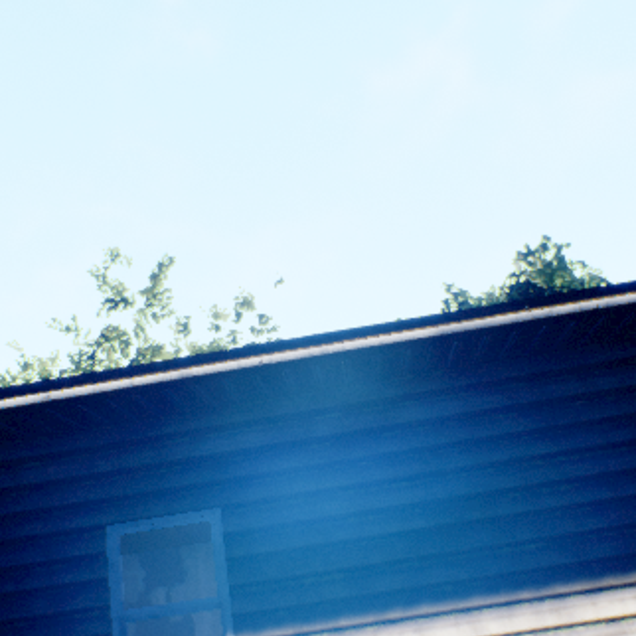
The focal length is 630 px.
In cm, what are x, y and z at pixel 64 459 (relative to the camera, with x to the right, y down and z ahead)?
(-234, 132, 569)

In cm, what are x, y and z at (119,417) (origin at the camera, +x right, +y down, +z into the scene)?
(-180, 93, 566)

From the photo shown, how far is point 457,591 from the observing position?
16.2 ft

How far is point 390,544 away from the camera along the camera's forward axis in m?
5.14

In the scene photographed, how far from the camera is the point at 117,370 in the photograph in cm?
455

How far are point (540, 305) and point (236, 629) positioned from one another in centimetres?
354

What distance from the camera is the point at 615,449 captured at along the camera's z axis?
208 inches

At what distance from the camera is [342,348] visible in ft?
15.0

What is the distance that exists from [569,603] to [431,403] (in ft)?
6.61

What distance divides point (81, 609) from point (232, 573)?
1341 millimetres

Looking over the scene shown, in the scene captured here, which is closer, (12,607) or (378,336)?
(378,336)

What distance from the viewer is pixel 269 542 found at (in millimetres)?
5230

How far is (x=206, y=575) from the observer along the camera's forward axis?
47.6 ft

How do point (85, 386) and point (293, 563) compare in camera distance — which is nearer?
point (85, 386)

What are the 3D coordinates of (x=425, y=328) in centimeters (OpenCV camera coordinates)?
(77, 11, 457)

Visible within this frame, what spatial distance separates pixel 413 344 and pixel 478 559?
196 centimetres

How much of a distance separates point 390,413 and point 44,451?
126 inches

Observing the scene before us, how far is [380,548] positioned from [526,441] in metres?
1.58

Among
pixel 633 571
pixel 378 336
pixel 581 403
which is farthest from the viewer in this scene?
pixel 581 403

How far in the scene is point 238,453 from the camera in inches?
219

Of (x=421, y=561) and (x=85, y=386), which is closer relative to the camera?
(x=85, y=386)

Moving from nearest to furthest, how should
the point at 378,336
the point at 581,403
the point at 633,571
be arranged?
the point at 378,336 → the point at 633,571 → the point at 581,403

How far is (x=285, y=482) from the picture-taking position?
5.42m
